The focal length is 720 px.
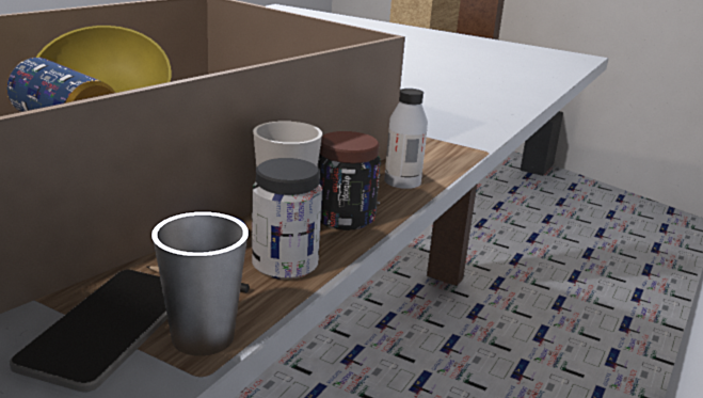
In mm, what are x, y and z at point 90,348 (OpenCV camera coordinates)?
(-207, 118, 569)

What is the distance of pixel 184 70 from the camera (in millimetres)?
1192

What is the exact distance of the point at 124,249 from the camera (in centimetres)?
70.2

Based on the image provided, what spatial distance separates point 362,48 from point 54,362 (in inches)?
20.84

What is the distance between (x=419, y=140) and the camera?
907 millimetres

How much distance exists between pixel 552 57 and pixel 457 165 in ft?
2.719

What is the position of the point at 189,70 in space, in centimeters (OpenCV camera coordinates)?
(-27.0, -21.4, 120.1)

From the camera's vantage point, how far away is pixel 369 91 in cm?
94.3

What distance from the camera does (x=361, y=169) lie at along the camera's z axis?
0.775 m

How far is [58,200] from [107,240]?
0.072 meters

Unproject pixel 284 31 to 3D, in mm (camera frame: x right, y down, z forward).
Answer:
(-102, -255, 1097)

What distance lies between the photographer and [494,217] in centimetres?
288.1

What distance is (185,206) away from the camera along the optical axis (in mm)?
748

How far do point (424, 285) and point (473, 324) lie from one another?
24.9cm

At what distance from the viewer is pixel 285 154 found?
2.390ft

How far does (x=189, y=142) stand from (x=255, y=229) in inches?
4.64

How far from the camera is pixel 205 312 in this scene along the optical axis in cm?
56.1
